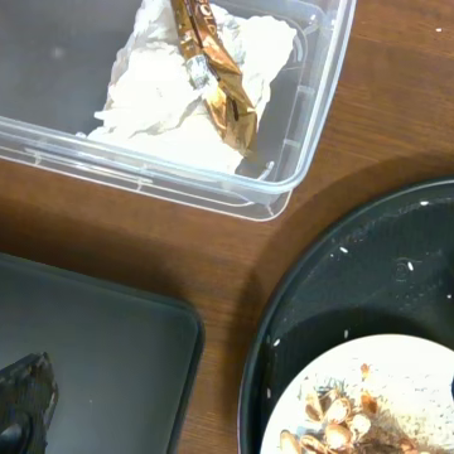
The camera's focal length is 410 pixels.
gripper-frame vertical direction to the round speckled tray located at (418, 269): down
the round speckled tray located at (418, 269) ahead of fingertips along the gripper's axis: 20.2 centimetres
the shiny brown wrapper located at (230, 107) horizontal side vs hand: left
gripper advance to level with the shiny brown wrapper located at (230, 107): 23.2 centimetres
